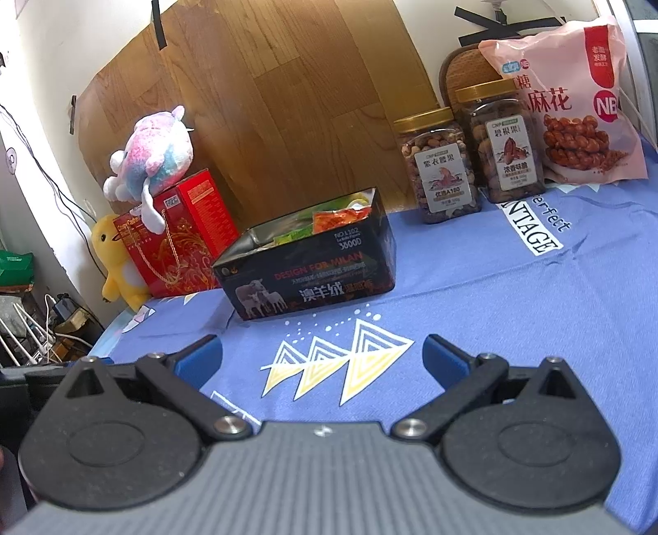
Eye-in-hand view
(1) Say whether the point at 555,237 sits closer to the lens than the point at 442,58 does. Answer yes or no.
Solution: Yes
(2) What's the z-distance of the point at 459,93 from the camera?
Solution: Around 13.1 inches
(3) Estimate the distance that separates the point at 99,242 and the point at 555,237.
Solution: Around 29.1 inches
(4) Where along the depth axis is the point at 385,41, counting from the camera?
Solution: Around 14.2 inches
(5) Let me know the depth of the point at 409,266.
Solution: Around 12.9 inches
